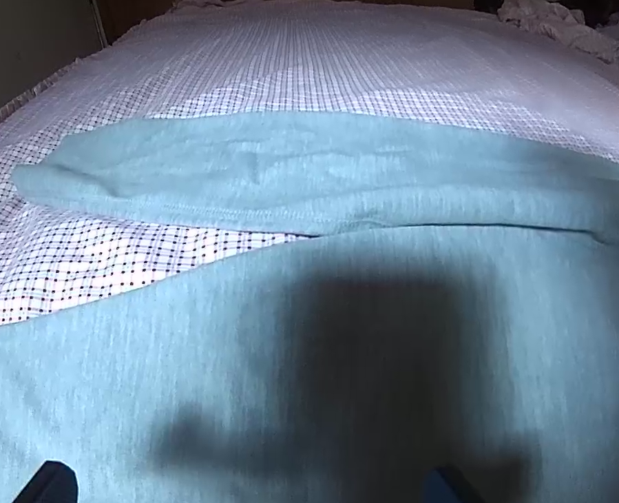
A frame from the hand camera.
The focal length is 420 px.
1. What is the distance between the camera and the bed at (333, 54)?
21.9in.
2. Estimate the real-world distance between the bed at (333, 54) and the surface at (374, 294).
18.6in.
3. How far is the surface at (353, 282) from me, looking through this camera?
7.7in.
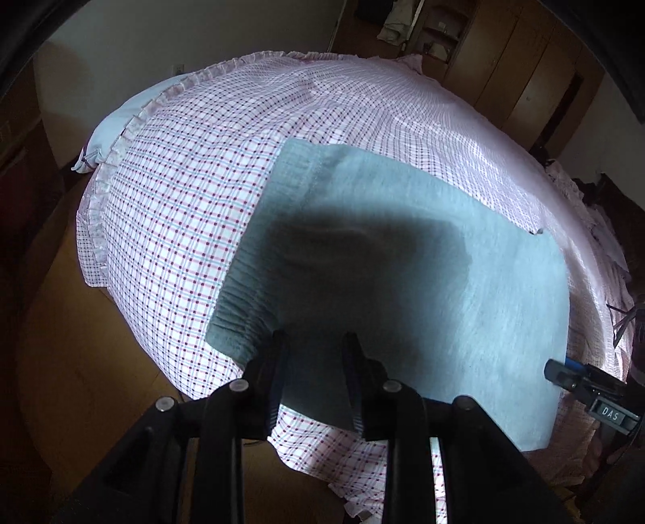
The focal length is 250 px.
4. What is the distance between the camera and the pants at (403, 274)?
5.2in.
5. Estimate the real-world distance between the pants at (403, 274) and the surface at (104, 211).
9.4in.
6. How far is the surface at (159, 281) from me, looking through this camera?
5.4in.
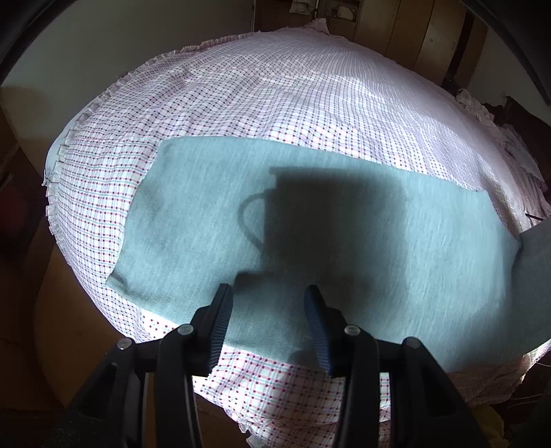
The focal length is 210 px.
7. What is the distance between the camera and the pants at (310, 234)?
5.3in.
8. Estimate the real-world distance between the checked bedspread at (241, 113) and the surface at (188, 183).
3.6in.
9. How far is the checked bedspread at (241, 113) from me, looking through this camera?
6.9in.
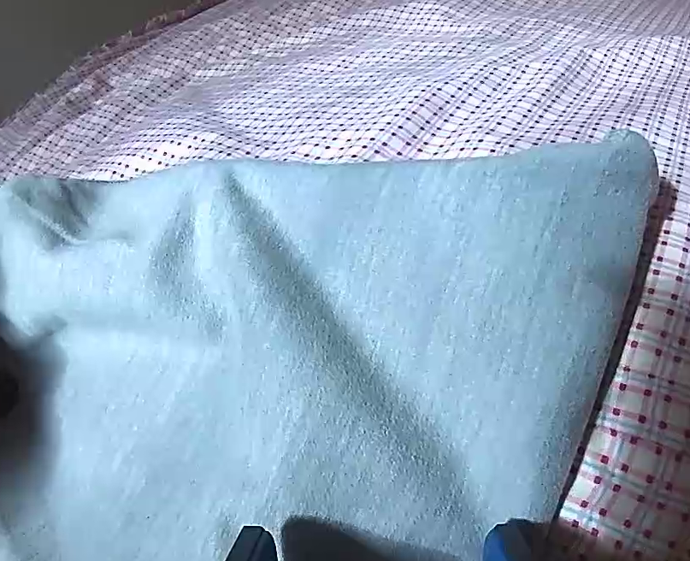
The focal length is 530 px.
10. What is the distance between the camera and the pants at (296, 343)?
5.8in.
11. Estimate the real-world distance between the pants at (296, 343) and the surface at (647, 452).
3.8in.
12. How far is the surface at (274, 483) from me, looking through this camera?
5.1in.
